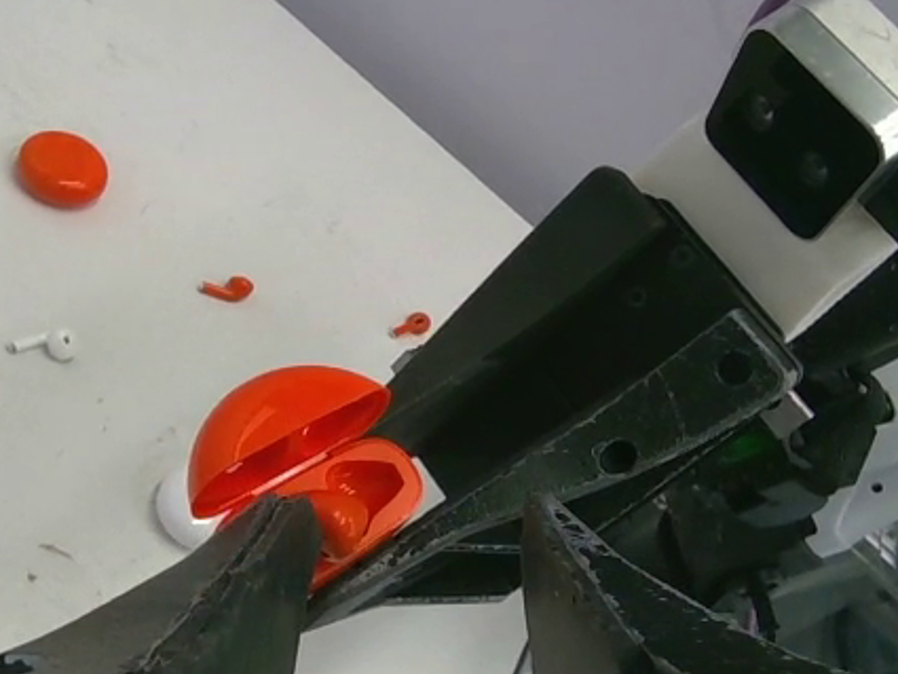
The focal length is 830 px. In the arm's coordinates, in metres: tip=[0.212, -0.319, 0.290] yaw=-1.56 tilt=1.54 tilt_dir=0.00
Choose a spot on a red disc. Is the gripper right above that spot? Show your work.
Red disc: pixel (64, 170)
Going straight down, the gripper lands at: (351, 564)
Error right in the image: about -0.099 m
Error up in the image: about 0.316 m
Image right, in the arm's axes = (cos(yaw), sin(yaw)) = (cos(-1.56), sin(-1.56)) = (0.011, -1.000)
Image up, in the arm's axes = (-sin(yaw), cos(yaw)) = (1.000, 0.011)
Move = error right * image right + error up * image up = -0.099 * (0.011, -1.000) + 0.316 * (1.000, 0.011) = (0.315, 0.102) m
New position = tip + move = (0.212, -0.319) + (0.315, 0.102) = (0.527, -0.217) m
Length of the move = sqrt(0.315^2 + 0.102^2) = 0.331 m
Lined up (within 0.02 m)? 0.331 >= 0.02, so no
